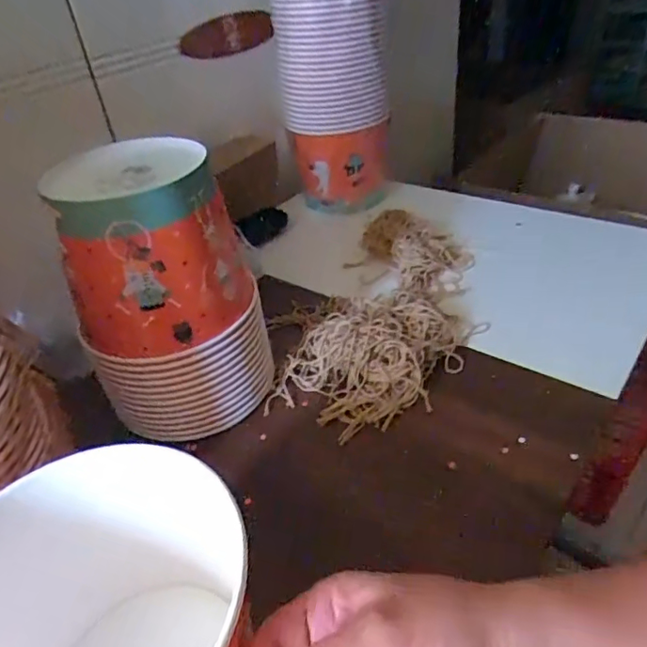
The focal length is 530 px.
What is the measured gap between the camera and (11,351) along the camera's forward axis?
34.6 centimetres

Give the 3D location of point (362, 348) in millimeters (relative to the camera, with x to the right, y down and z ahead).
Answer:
(38, 24, 518)

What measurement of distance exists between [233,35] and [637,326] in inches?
30.01

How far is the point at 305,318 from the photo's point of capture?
2.074 feet

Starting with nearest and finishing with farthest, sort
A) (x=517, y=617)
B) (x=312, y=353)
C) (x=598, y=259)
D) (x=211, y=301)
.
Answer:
1. (x=517, y=617)
2. (x=211, y=301)
3. (x=312, y=353)
4. (x=598, y=259)

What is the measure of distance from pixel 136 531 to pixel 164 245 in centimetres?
19.9

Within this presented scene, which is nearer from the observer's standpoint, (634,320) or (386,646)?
(386,646)

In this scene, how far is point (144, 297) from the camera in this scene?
408mm

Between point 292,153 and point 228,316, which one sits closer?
point 228,316

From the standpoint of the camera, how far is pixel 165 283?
410 millimetres

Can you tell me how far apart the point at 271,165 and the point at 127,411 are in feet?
1.518

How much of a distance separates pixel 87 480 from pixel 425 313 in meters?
0.364

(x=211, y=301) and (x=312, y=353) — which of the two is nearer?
(x=211, y=301)

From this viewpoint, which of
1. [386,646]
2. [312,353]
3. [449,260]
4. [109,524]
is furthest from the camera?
[449,260]

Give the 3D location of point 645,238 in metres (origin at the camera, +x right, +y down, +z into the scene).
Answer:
(0.475, -0.126, 0.784)

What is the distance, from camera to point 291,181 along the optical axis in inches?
33.35

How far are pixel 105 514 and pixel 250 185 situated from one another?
635 mm

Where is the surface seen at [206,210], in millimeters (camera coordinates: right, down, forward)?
(-91, -89, 415)

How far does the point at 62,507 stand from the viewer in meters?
0.318

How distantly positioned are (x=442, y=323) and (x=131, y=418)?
329mm

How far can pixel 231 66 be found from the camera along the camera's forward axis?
2.663ft

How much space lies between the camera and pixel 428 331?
55.0cm

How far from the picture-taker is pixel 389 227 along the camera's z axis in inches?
28.74
